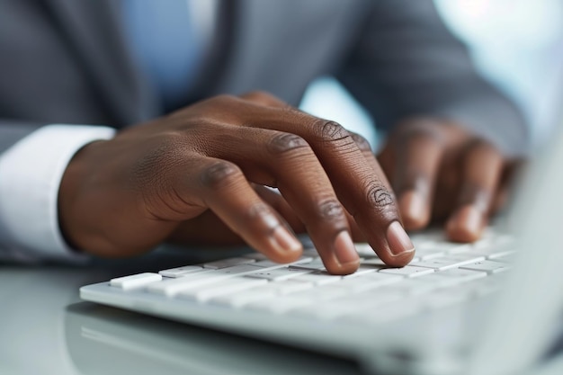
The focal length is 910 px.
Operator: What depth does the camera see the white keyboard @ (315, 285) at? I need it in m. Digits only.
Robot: 0.467
